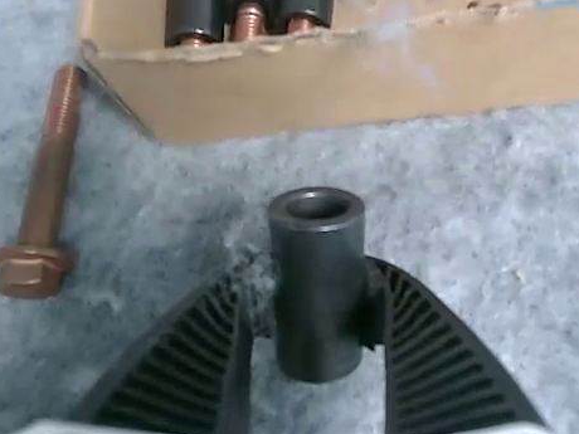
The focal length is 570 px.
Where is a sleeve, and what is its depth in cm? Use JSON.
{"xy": [316, 235], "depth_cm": 10.1}
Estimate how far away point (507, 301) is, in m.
0.153
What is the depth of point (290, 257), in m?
0.104
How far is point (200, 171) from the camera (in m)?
0.177
